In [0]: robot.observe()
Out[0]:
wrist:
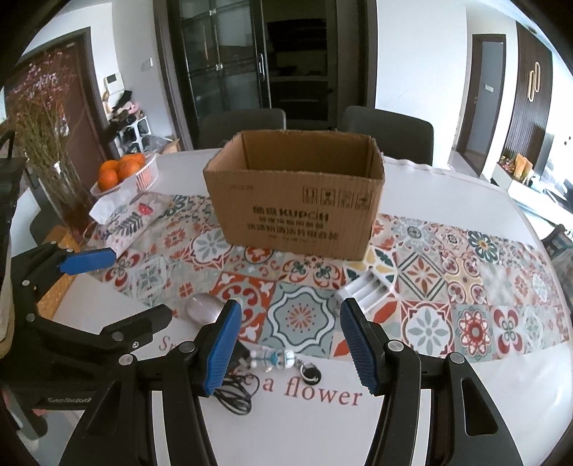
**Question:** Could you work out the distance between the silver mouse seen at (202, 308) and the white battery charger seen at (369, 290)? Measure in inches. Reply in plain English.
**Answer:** The distance separating the silver mouse seen at (202, 308) and the white battery charger seen at (369, 290) is roughly 8.9 inches.

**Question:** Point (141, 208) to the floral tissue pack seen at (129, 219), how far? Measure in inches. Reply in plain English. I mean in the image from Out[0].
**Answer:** Taking depth into account, point (141, 208) and the floral tissue pack seen at (129, 219) are 1.5 inches apart.

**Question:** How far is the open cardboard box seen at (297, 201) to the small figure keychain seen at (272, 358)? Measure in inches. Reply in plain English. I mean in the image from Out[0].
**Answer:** As the crow flies, the open cardboard box seen at (297, 201) to the small figure keychain seen at (272, 358) is 7.4 inches.

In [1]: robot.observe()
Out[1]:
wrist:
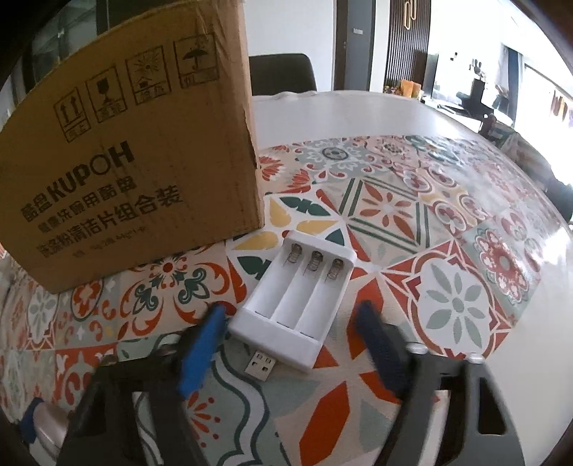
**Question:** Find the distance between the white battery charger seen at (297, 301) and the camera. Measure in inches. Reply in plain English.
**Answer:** The estimated depth of the white battery charger seen at (297, 301) from the camera is 4.6 inches.

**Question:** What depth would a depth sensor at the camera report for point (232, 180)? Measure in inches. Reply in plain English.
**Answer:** The estimated depth of point (232, 180) from the camera is 4.6 inches.

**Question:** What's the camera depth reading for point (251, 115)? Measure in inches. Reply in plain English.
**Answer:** The distance from the camera to point (251, 115) is 3.7 inches.

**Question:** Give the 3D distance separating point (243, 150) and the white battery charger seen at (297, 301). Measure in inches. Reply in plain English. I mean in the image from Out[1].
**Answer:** The distance separating point (243, 150) and the white battery charger seen at (297, 301) is roughly 3.3 inches.

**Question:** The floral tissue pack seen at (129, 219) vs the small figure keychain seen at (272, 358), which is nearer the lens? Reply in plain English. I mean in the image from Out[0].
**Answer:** Of the floral tissue pack seen at (129, 219) and the small figure keychain seen at (272, 358), nearest the camera position is the small figure keychain.

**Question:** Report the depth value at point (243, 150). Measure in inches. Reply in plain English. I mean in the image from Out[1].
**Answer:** Along the camera's viewing axis, point (243, 150) is 4.1 inches out.

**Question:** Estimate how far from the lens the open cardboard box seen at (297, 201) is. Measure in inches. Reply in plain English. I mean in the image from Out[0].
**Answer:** The image puts the open cardboard box seen at (297, 201) at a depth of 10.6 inches.

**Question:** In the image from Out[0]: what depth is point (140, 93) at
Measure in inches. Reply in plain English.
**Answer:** Relative to the camera, point (140, 93) sits at a depth of 48.9 inches.

